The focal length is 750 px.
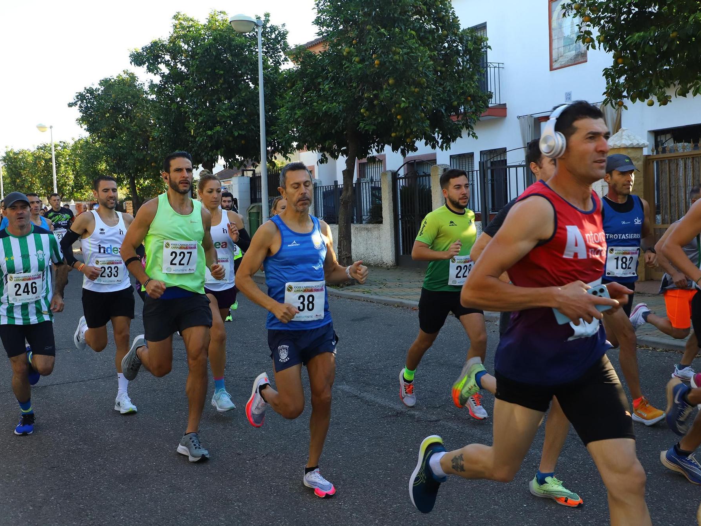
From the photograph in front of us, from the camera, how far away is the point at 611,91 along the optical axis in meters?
9.25

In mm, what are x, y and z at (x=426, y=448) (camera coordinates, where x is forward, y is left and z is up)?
(3518, -355, -872)

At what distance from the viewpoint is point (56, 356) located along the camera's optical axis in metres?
8.62

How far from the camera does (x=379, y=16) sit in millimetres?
14061

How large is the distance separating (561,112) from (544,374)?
1.02m

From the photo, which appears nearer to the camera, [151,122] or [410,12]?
[410,12]

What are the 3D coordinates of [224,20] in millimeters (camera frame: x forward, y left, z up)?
(21883, 3695, 7100)

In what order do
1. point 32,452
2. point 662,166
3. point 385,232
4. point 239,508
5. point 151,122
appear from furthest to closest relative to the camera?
point 151,122 > point 385,232 > point 662,166 > point 32,452 > point 239,508

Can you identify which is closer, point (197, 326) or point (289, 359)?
point (289, 359)

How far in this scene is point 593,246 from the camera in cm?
288

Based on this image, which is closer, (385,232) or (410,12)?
(410,12)

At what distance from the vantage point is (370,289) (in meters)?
14.5

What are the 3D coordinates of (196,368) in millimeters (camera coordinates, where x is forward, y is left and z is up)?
(5024, 1034, -708)

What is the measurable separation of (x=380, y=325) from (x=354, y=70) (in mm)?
5786

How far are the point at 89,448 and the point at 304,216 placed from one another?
2289mm

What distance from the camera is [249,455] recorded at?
4981 millimetres

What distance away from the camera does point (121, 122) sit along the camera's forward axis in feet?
89.0

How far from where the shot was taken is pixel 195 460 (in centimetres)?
483

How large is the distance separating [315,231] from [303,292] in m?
0.43

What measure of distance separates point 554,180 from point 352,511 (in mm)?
2102

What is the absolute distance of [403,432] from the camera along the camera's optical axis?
5.38 metres

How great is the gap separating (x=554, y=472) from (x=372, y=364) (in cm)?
357

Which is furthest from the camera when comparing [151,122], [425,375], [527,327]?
[151,122]
